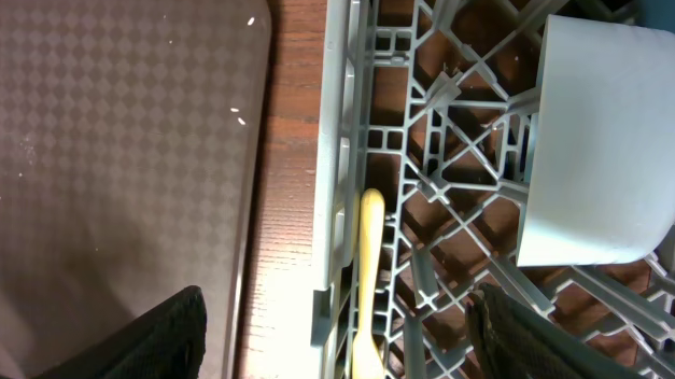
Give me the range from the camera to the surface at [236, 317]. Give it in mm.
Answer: 295
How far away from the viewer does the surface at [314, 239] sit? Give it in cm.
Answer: 17.4
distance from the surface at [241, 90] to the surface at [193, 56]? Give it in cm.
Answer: 5.0
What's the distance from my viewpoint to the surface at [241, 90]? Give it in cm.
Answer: 27.3
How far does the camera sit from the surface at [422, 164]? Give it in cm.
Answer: 24.9
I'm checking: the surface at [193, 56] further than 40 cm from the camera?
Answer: no
